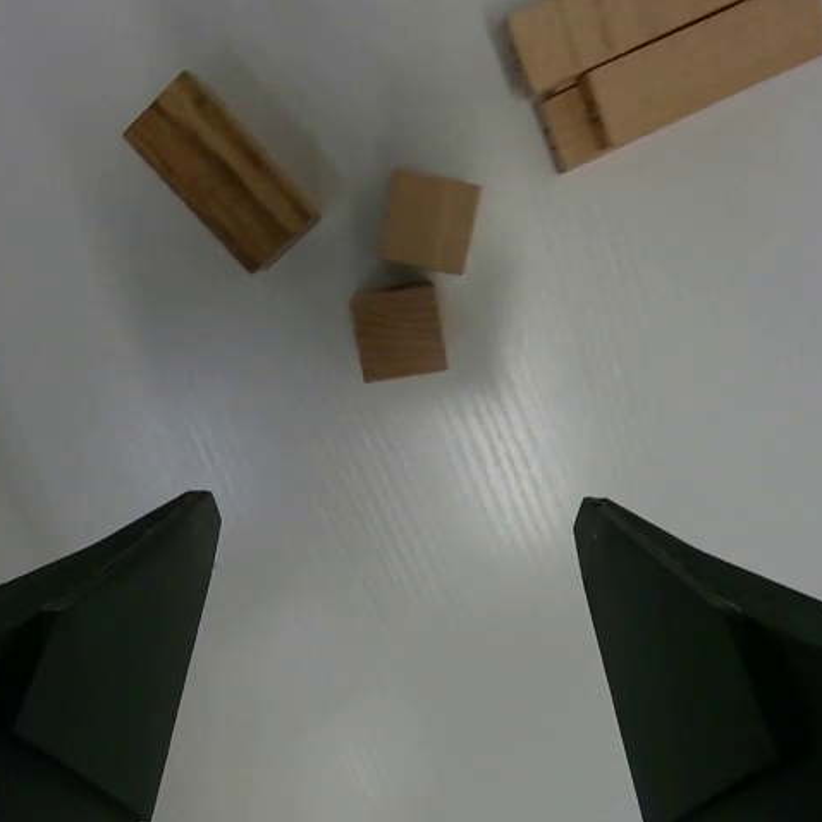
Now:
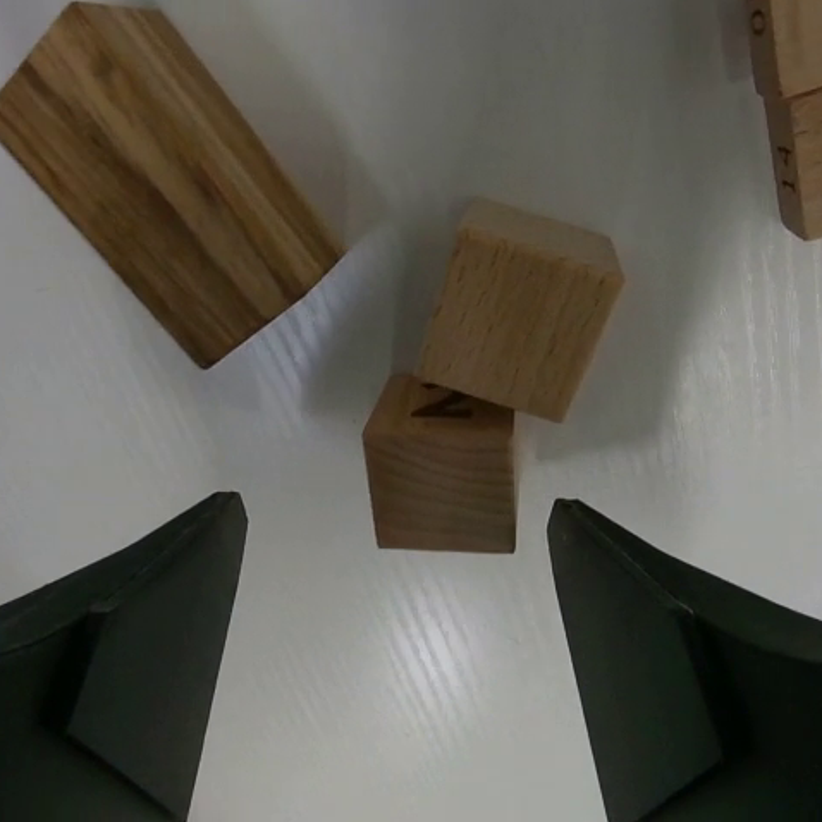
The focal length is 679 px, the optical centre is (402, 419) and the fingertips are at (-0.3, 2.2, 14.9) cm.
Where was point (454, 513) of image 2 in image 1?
[410, 345]
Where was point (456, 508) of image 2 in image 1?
[411, 342]
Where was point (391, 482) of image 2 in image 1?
[369, 330]
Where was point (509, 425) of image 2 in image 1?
[433, 291]
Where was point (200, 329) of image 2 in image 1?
[250, 247]
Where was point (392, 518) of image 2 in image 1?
[372, 356]
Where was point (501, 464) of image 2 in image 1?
[433, 310]
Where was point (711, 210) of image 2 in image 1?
[519, 169]
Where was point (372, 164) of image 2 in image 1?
[331, 155]
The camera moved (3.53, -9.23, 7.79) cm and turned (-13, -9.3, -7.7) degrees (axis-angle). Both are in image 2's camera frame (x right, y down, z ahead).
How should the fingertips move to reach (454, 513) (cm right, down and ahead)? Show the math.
Match in image 1: (410, 345)
Lens distortion: small
Corrected for the turn = (410, 345) rotated by (13, 9.3, 7.7) degrees = (546, 189)
Shift in y = 189 - 513 = -324 px
Pixels from centre = 189 - 419 = -230 px
Depth = (focal length · move down - pixels from centre · move ahead) / shift = (679 · (-9.23) - (-230) · 7.79) / (-324) = (-6267.17 - (-1791.7)) / (-324) = -4475.47 / (-324) = 13.8 cm
Right of the camera = (x - centre x) · depth / focal length = (454 - 402) · 13.8 / 679 = 1.1 cm
Down from the camera = (y - centre y) · depth / focal length = (513 - 419) · 13.8 / 679 = 1.9 cm
Offset = (right, down, depth) - fingertips = (1.1, 1.9, 13.8) - (-0.3, 2.2, 14.9) = (1.4, -0.3, -1.1) cm
Between the fingers? yes
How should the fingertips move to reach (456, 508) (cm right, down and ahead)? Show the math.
Match in image 1: (411, 342)
Lens distortion: small
Corrected for the turn = (411, 342) rotated by (13, 9.3, 7.7) degrees = (548, 186)
Shift in y = 186 - 508 = -322 px
Pixels from centre = 186 - 419 = -233 px
Depth = (focal length · move down - pixels from centre · move ahead) / shift = (679 · (-9.23) - (-233) · 7.79) / (-322) = (-6267.17 - (-1815.07)) / (-322) = -4452.1 / (-322) = 13.8 cm
Right of the camera = (x - centre x) · depth / focal length = (456 - 402) · 13.8 / 679 = 1.1 cm
Down from the camera = (y - centre y) · depth / focal length = (508 - 419) · 13.8 / 679 = 1.8 cm
Offset = (right, down, depth) - fingertips = (1.1, 1.8, 13.8) - (-0.3, 2.2, 14.9) = (1.4, -0.4, -1.1) cm
Between the fingers? maybe
